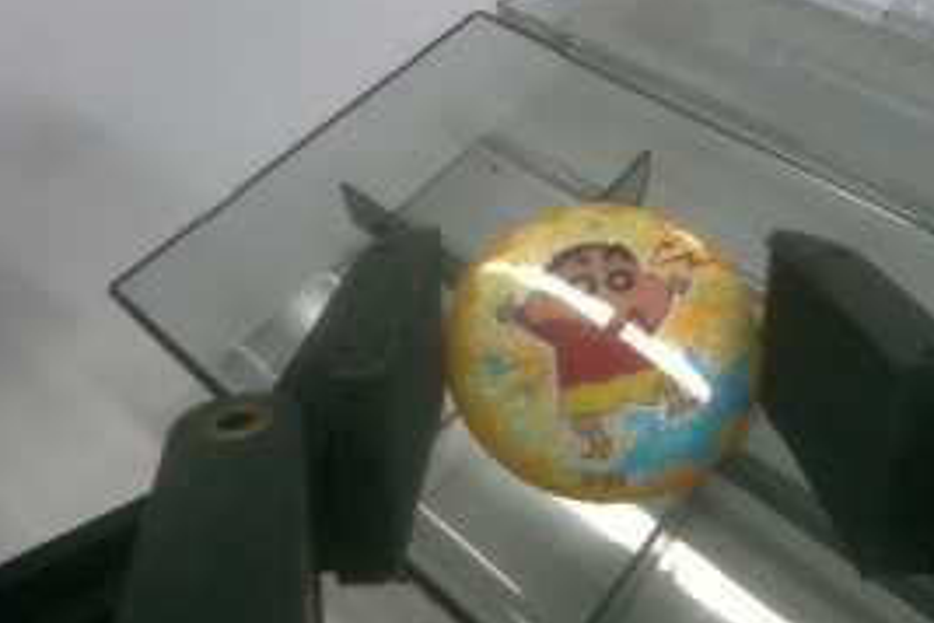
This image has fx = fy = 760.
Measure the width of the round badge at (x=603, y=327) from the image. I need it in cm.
3.7 cm
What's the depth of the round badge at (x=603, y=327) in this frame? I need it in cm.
8.8 cm
